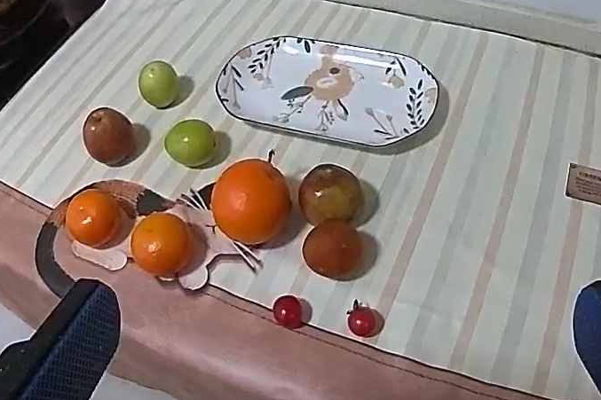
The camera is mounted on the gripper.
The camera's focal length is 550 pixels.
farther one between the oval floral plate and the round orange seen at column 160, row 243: oval floral plate
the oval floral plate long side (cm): 27.9
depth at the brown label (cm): 57.9
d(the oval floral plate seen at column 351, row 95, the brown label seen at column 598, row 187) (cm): 32.1
